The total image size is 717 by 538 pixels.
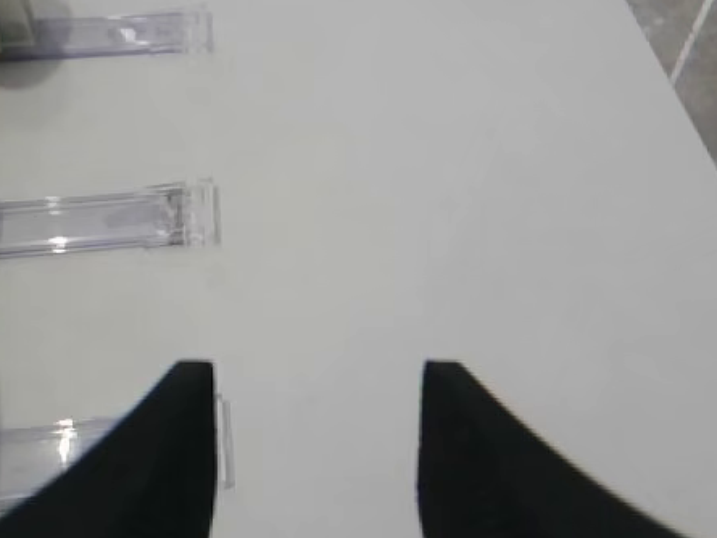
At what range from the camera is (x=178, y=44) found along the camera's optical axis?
0.480 m

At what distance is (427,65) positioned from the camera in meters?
0.480

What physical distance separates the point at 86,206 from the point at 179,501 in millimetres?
339

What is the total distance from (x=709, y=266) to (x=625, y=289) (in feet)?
0.153

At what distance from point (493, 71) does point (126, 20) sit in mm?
232

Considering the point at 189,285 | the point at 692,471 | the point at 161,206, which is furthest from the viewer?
the point at 161,206

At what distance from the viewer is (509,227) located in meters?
0.411

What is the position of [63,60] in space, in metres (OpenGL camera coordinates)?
(-0.178, 0.126, -0.467)

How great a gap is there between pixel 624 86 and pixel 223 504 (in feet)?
1.094

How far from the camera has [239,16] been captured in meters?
0.498

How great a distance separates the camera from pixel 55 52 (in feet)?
1.537

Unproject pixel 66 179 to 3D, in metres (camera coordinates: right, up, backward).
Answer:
(-0.156, 0.048, -0.415)

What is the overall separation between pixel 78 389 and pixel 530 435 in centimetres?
29.4

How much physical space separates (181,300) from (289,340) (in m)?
0.057

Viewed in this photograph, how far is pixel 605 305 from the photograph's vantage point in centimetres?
38.7

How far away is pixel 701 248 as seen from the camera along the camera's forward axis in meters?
0.410

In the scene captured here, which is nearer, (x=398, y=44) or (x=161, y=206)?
(x=161, y=206)

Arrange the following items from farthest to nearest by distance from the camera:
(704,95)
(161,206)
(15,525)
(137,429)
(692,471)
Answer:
(704,95) → (161,206) → (692,471) → (137,429) → (15,525)

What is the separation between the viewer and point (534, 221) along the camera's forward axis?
0.415 metres

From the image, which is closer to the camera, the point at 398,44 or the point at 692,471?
the point at 692,471

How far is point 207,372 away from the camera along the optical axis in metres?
0.112

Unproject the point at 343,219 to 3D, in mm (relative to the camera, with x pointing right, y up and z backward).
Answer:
(-8, 26, -410)
